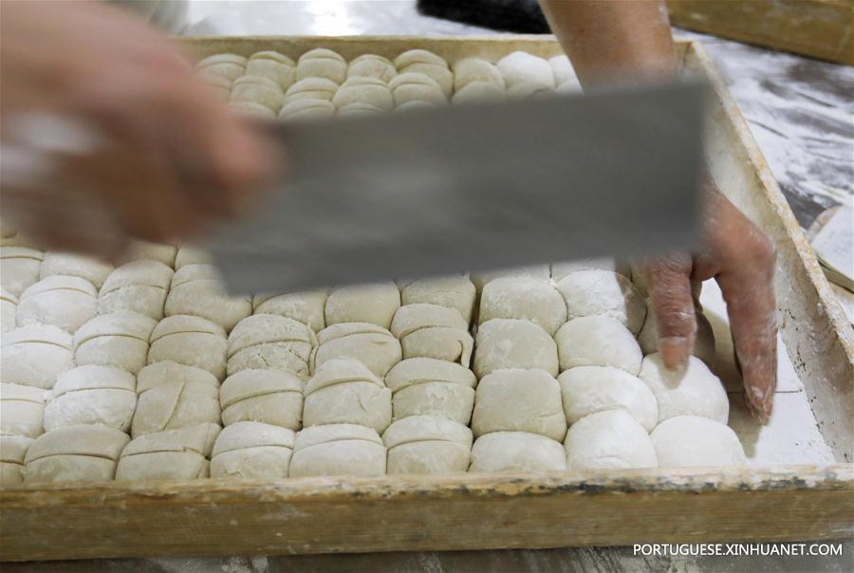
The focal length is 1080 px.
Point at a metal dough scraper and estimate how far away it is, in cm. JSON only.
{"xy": [474, 191], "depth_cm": 40.8}
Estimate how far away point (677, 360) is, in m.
0.60
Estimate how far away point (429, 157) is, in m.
0.40
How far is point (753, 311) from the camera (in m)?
0.60
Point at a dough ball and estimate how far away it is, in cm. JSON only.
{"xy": [74, 454], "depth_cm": 55.7}
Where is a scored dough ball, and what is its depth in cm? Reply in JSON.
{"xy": [169, 454], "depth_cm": 55.6}
